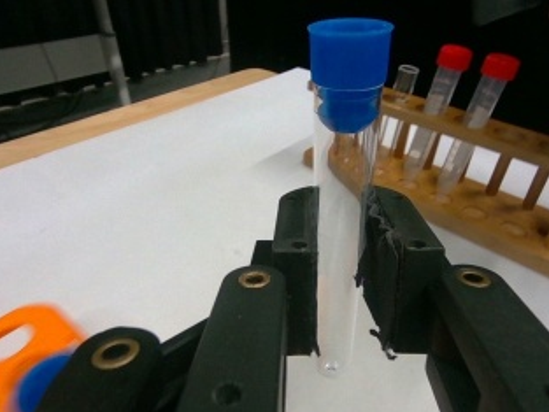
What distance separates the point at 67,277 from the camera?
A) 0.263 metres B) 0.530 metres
A)
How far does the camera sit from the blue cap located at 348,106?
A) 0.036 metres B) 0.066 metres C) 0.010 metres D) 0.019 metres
B)
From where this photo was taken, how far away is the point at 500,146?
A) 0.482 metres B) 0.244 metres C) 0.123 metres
B)
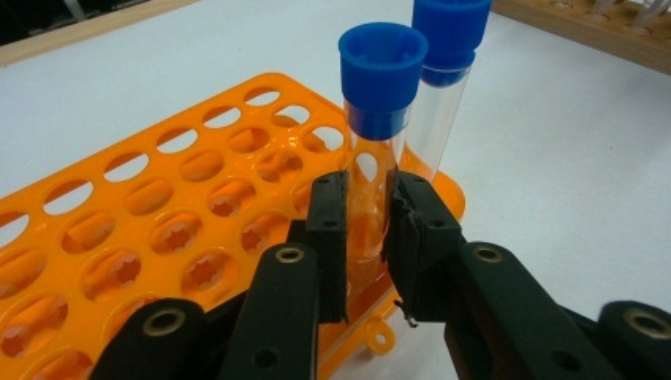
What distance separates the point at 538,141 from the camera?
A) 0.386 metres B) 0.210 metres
B)
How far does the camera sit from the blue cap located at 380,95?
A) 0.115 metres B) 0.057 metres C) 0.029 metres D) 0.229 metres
B)
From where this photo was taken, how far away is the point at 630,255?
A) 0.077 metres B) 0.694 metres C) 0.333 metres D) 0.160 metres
D)
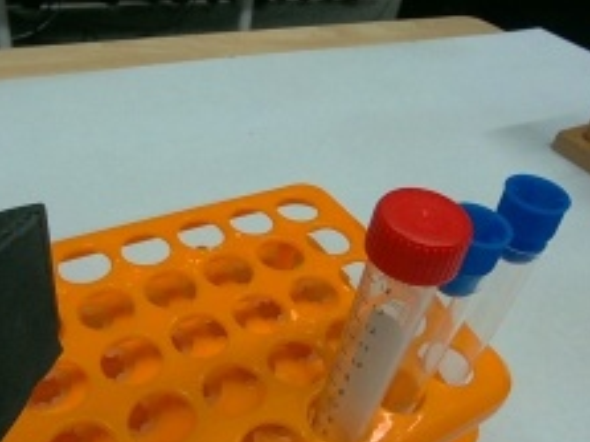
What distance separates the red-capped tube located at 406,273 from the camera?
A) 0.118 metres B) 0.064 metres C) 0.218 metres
A)
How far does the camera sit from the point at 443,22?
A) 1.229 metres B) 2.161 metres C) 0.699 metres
C)
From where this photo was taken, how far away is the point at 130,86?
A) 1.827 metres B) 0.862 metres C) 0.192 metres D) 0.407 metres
D)
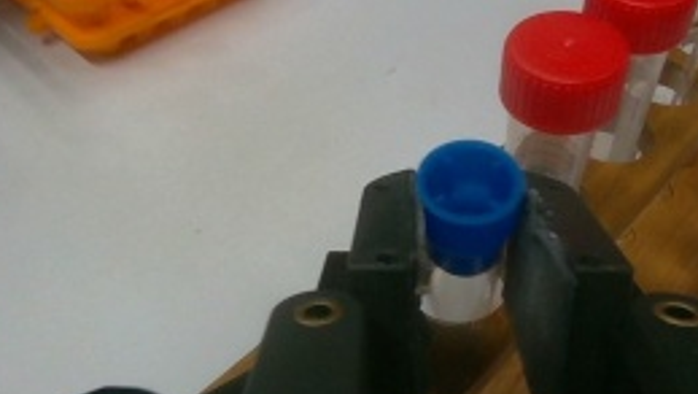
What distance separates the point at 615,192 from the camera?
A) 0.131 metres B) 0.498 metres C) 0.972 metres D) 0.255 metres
A)
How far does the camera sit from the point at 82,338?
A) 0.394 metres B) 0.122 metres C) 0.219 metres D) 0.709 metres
C)
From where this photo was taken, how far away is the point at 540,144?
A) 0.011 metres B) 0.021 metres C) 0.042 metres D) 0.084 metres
D)
